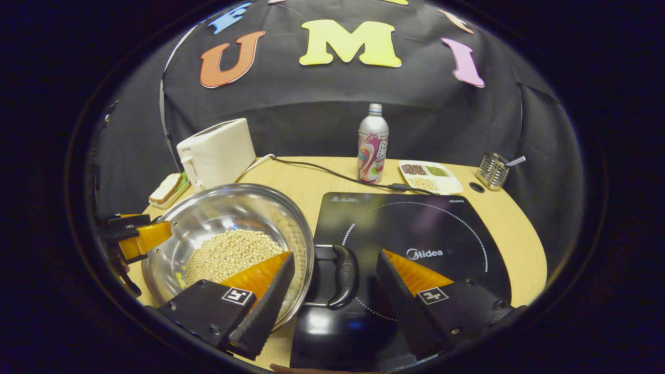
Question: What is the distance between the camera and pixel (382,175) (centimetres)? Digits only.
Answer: 38.9

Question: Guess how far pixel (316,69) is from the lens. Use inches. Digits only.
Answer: 16.6

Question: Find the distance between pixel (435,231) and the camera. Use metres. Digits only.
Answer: 0.199

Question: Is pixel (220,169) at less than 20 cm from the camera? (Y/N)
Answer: N.

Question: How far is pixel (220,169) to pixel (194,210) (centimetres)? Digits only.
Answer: 14.8

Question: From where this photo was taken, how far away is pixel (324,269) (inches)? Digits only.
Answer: 6.5

